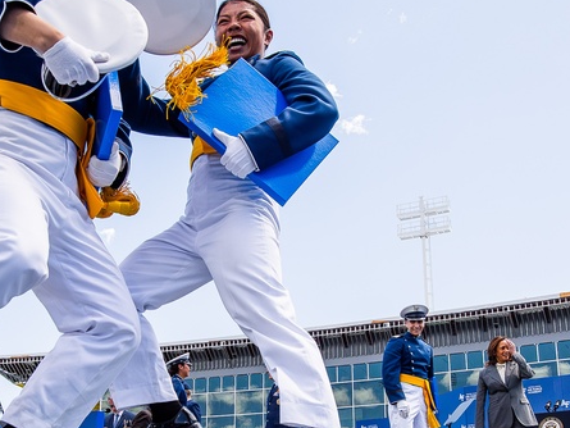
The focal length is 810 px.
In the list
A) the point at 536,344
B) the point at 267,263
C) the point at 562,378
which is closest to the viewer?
the point at 267,263

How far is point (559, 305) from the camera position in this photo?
47207 mm

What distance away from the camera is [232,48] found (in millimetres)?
4185

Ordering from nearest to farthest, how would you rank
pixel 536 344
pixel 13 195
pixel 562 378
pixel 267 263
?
pixel 13 195 → pixel 267 263 → pixel 562 378 → pixel 536 344

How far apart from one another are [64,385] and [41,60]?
3.81 feet

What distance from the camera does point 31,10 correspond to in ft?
8.74

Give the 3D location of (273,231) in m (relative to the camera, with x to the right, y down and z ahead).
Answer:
(-0.06, 0.08, 3.64)

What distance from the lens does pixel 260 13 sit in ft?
14.3

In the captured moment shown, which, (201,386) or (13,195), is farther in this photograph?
(201,386)

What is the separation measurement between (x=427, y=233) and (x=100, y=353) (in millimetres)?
61701

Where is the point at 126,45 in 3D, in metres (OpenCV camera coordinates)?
(-0.56, -0.59, 2.85)

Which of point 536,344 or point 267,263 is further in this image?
point 536,344

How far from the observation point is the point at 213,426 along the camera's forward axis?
50.3 meters

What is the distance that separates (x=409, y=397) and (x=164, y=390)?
20.6 feet

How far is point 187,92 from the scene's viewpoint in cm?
355

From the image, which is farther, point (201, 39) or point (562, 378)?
point (562, 378)

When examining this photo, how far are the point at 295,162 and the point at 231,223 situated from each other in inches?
16.7

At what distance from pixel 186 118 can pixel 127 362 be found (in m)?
1.11

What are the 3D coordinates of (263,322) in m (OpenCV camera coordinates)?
(-0.09, 0.45, 3.41)

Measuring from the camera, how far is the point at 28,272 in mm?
2436

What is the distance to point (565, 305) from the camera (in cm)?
4718

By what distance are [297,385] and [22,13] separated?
1812 mm

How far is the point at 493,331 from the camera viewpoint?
48950 mm
